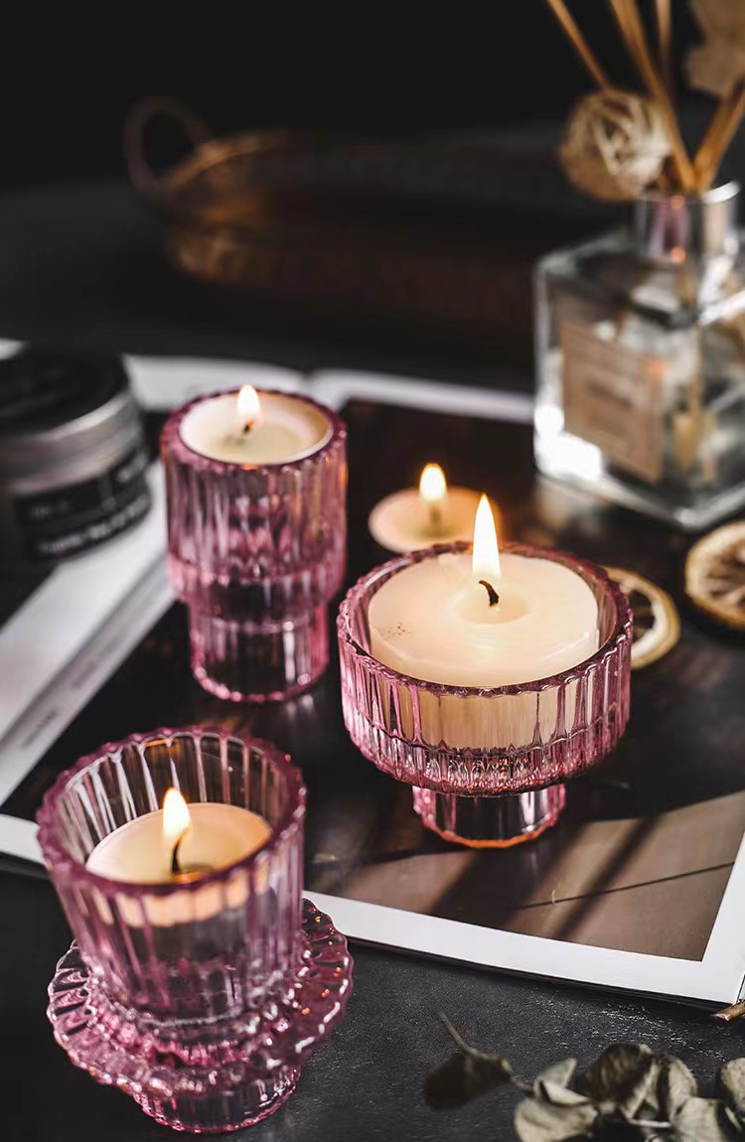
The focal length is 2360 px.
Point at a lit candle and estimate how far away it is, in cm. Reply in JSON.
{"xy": [483, 634], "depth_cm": 57.0}
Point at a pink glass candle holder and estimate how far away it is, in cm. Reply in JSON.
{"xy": [190, 943], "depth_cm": 50.4}
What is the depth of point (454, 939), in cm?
57.7
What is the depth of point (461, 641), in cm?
56.8
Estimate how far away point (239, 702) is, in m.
0.669
